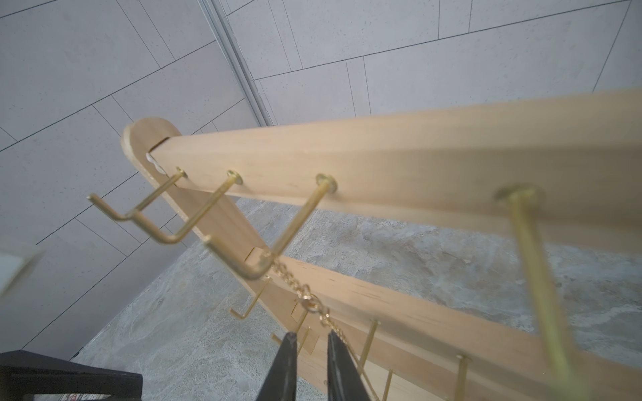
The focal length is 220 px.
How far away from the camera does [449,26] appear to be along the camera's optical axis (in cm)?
31.3

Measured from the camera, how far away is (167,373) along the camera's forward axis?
346mm

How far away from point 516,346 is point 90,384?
25.9cm

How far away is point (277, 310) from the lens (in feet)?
0.679

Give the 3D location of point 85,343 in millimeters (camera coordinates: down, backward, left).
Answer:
(267, -491, 497)

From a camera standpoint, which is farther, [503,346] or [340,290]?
[340,290]

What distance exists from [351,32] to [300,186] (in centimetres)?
44.1

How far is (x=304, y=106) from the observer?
56.8cm

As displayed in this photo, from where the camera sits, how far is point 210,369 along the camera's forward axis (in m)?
0.326

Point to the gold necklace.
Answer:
(305, 295)

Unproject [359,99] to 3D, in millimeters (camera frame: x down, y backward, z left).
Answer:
(-219, -467, -100)

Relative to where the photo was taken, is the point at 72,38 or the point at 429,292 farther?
the point at 72,38

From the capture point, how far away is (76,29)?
39.7cm

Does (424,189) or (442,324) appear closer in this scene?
(424,189)

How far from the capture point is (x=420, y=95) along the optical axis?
39.4 centimetres

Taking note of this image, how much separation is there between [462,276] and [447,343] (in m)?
0.238

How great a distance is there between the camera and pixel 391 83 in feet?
1.344

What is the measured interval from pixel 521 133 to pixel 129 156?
14.1 cm
